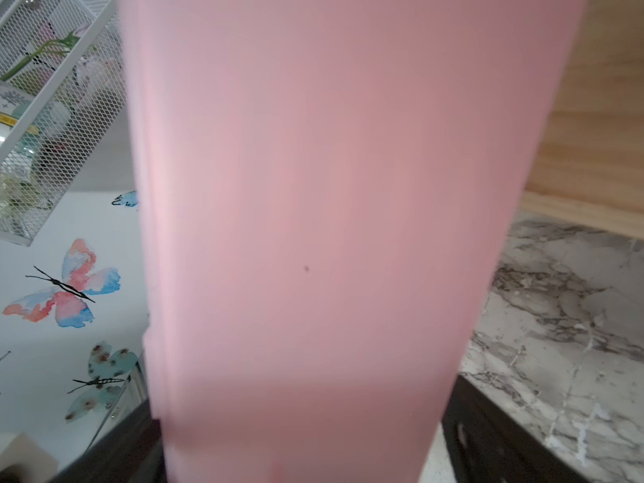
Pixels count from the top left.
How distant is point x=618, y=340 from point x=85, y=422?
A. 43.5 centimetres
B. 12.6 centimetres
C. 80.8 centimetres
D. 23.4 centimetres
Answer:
C
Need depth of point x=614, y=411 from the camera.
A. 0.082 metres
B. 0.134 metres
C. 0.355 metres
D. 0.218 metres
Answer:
D
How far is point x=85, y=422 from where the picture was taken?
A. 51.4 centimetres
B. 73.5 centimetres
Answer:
A
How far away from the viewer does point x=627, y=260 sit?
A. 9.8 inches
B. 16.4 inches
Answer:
A
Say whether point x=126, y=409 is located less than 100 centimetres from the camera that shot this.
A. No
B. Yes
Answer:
B
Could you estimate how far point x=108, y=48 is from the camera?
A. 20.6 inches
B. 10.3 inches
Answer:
B
